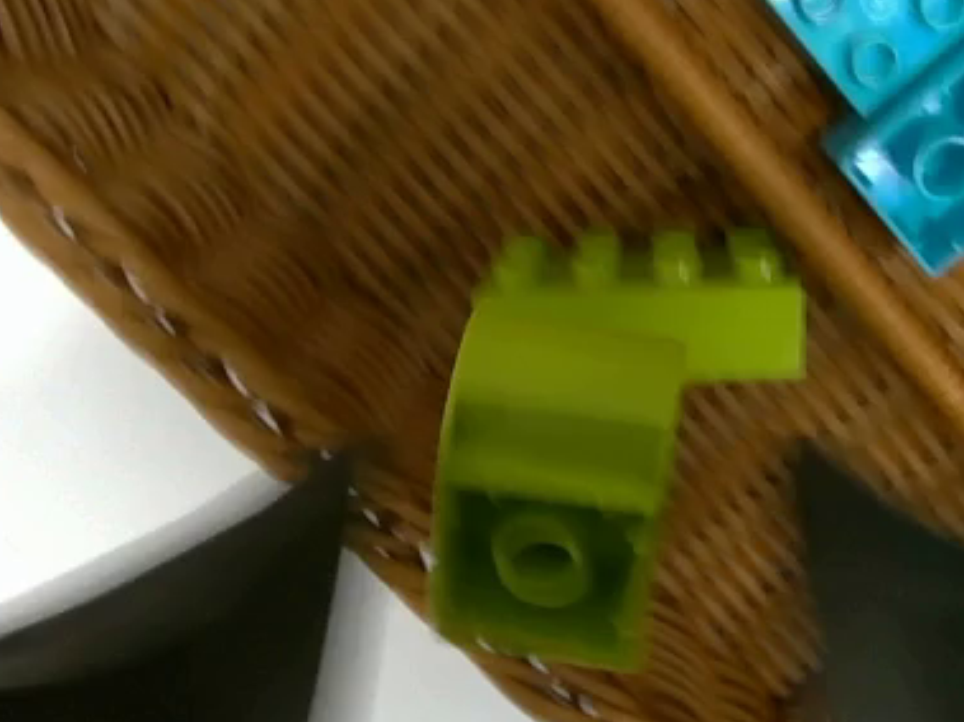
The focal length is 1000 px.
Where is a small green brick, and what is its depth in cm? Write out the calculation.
Location: (728, 298)
Edge pixels: (476, 307), (802, 307)
Size in pixels = 802 - 476 = 326 px
Real size ~ 6.2 cm
Depth = focal length * real size / size in pixels = 1000 * 6.2 / 326 = 19.0 cm
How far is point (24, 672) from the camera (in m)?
0.064
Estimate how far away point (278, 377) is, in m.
0.185
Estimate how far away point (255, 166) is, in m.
0.223
